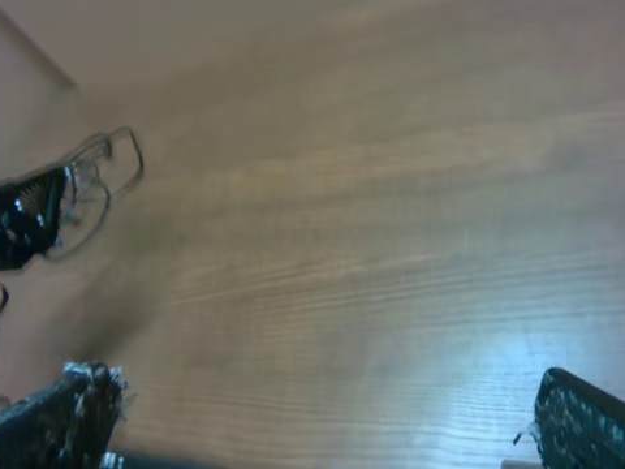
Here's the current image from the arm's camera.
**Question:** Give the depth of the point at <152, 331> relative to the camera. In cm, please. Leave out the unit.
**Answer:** 49.3

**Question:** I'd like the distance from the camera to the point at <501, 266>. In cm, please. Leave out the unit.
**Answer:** 36.3

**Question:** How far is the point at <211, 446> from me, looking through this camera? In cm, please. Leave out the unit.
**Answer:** 38.7

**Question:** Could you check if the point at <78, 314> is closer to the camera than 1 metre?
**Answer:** yes

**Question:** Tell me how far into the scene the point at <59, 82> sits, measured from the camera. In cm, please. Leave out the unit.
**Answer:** 107.9

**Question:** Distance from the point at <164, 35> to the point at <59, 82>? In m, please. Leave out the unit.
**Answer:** 0.362

